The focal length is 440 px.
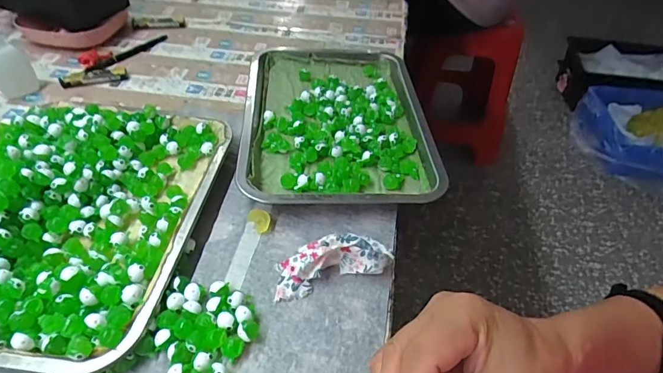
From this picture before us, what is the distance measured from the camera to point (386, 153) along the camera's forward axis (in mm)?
464

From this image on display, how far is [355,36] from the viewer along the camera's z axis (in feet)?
2.066

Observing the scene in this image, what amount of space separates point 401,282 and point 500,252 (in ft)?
0.941

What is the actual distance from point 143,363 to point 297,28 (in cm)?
50.1

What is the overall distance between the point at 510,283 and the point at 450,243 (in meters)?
0.181

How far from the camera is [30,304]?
1.063 ft

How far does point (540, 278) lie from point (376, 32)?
32.99 inches

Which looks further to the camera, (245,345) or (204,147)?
(204,147)

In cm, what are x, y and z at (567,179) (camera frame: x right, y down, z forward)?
(71.7, -2.3, 132.4)

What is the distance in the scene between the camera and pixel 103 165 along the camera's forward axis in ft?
1.401

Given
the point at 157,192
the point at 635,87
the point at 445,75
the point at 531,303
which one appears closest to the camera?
the point at 157,192

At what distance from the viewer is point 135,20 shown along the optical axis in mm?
685

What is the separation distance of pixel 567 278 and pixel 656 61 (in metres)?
0.896

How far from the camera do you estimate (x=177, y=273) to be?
0.364 m

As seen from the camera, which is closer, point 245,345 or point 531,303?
point 245,345

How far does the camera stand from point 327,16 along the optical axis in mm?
669

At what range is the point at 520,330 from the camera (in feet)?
0.791

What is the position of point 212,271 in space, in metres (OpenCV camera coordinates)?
(-0.104, 0.074, 0.377)

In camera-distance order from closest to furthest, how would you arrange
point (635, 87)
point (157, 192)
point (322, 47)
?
point (157, 192) < point (322, 47) < point (635, 87)

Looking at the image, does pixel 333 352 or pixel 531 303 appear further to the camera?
pixel 531 303

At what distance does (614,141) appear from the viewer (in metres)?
1.322

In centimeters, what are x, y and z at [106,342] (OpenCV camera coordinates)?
(-15.9, 11.0, 30.5)

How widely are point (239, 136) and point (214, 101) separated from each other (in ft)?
0.281
